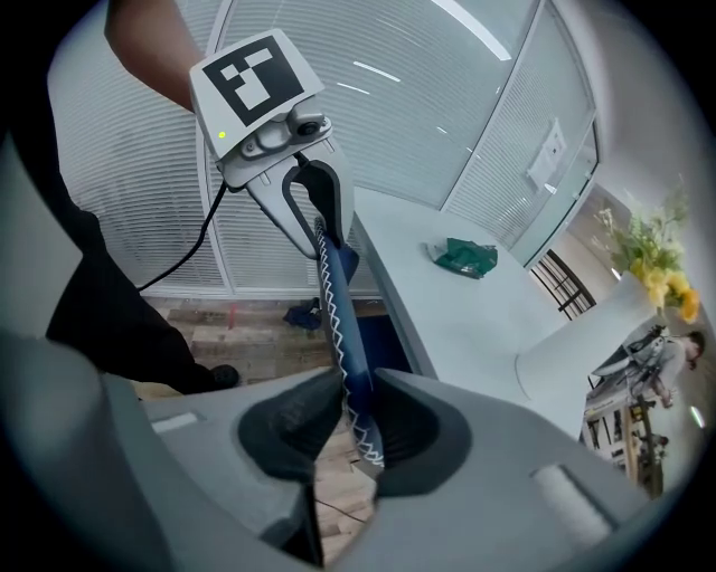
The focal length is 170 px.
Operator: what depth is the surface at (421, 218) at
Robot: around 59.4 centimetres
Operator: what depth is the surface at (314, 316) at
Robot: around 105.2 centimetres
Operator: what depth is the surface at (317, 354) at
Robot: around 90.8 centimetres
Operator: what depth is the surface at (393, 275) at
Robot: around 28.7 centimetres
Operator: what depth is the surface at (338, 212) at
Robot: around 17.1 centimetres
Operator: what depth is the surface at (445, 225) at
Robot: around 65.0 centimetres
